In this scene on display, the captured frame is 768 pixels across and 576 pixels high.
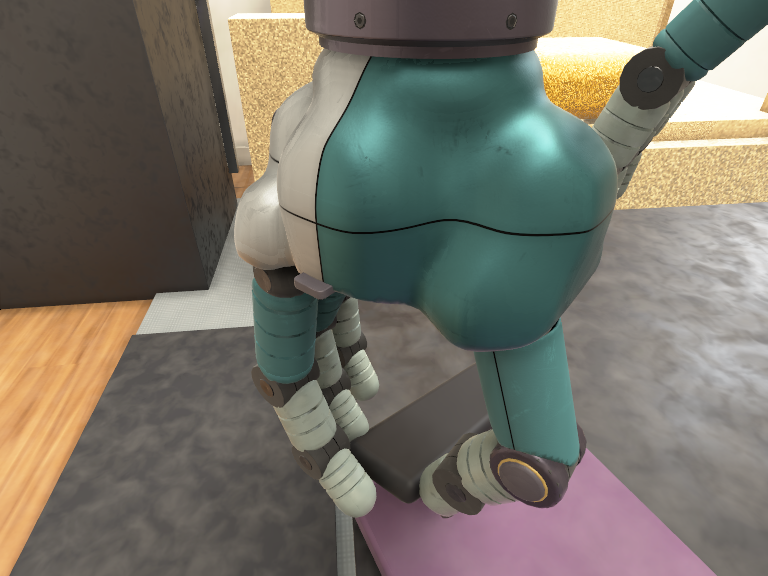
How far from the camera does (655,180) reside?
1.21m

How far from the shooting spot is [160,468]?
2.798 ft

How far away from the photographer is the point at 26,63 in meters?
0.98

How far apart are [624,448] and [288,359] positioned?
340 millimetres

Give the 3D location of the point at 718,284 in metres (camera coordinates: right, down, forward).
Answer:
(0.463, -0.005, 0.634)

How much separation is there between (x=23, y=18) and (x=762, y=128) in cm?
176.6

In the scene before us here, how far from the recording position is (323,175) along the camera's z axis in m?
0.14

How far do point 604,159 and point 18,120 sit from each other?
131.3 centimetres

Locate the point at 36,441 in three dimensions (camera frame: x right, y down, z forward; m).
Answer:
(-0.715, 0.316, 0.942)

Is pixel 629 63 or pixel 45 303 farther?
pixel 45 303

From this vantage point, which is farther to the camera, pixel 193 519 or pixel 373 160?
pixel 193 519

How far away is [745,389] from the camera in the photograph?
47.5 cm

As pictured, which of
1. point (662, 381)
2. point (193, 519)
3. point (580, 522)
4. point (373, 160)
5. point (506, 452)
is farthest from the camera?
point (193, 519)

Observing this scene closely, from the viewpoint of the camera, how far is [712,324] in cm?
56.2

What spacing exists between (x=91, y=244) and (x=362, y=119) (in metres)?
1.34

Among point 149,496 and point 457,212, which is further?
point 149,496

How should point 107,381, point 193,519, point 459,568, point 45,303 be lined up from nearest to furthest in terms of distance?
point 459,568 < point 193,519 < point 107,381 < point 45,303

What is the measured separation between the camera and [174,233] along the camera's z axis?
123.9 cm

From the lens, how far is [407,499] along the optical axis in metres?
0.28

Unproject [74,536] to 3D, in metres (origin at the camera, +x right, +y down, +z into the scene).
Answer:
(-0.507, 0.407, 0.750)

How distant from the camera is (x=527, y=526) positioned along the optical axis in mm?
335

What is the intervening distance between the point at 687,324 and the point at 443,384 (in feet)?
1.19

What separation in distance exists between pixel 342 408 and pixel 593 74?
109.6 cm
